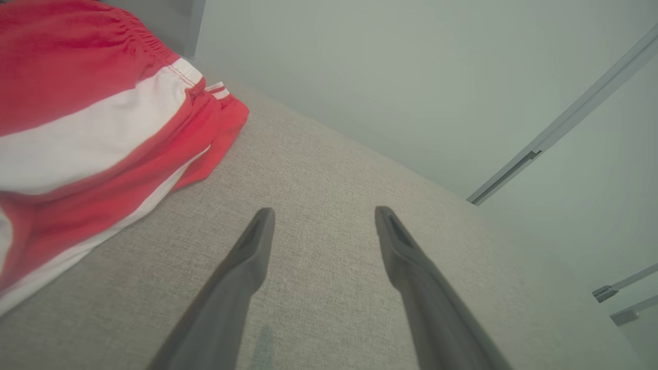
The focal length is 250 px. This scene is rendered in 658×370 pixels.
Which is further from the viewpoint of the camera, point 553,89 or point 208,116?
point 553,89

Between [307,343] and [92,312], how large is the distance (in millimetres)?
125

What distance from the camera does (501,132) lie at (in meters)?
0.71

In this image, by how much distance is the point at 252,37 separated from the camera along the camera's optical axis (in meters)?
0.61

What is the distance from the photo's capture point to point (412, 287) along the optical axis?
0.07m

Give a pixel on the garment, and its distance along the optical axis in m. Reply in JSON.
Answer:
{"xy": [93, 118], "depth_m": 0.143}

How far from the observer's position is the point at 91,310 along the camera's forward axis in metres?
0.13

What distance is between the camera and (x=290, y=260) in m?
0.20

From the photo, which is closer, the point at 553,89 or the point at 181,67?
the point at 181,67

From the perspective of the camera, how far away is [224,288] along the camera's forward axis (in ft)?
0.24

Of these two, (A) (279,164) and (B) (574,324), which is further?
(B) (574,324)

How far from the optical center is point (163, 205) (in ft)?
0.61

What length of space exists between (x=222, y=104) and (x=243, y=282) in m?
0.23

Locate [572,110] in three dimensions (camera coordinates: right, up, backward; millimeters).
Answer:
(660, 184, -654)

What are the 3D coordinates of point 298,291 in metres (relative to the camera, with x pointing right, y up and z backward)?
(-0.021, -0.084, -0.189)

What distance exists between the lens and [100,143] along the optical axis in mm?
140

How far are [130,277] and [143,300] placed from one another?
1.6 cm

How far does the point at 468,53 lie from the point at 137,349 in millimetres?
745
